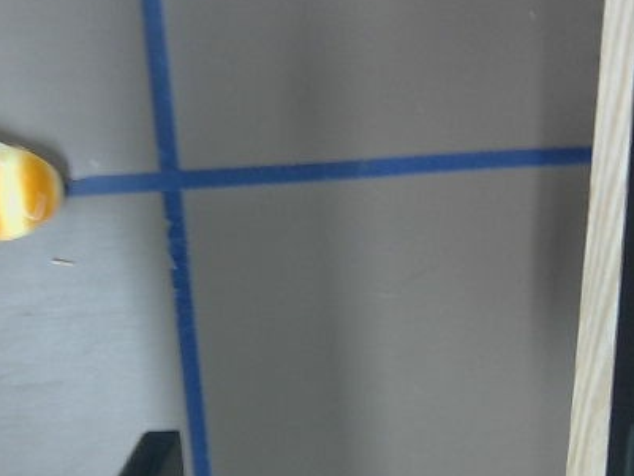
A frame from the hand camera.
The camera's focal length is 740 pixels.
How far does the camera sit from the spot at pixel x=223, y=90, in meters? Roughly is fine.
Its depth is about 0.36 m.
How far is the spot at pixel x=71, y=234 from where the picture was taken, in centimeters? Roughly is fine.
I'd say 37 cm.
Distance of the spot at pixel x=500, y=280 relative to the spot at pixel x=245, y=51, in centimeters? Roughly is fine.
Just about 18 cm.
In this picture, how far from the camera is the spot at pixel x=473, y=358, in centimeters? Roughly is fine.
Looks like 42 cm.
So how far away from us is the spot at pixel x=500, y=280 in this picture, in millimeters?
About 408 mm from the camera.
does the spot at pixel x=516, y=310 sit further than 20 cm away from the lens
Yes
